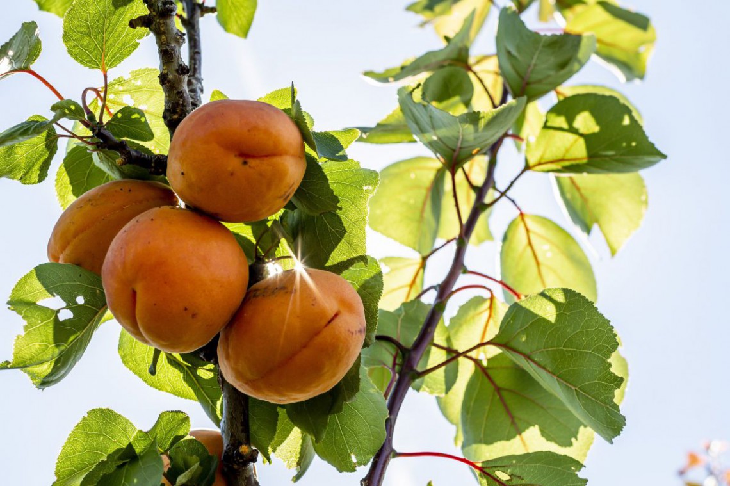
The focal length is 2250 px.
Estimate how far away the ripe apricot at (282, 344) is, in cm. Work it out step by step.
Endpoints: (220, 334), (365, 334)
Real size ≈ 4.9 cm
Size in pixels = 365 - 220 = 145 px
Depth = focal length * real size / size in pixels = 2250 * 4.9 / 145 = 76.0 cm
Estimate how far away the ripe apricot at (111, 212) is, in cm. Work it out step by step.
Endpoints: (57, 263), (148, 180)
Real size ≈ 4.2 cm
Size in pixels = sqrt((148 - 57)^2 + (263 - 180)^2) = 123 px
Depth = focal length * real size / size in pixels = 2250 * 4.2 / 123 = 76.8 cm
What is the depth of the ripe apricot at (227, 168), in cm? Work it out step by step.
Endpoints: (167, 161), (306, 161)
Real size ≈ 4.6 cm
Size in pixels = 306 - 167 = 139 px
Depth = focal length * real size / size in pixels = 2250 * 4.6 / 139 = 74.5 cm
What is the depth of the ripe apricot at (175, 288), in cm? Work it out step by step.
Endpoints: (100, 275), (249, 275)
Real size ≈ 4.9 cm
Size in pixels = 249 - 100 = 149 px
Depth = focal length * real size / size in pixels = 2250 * 4.9 / 149 = 74.0 cm
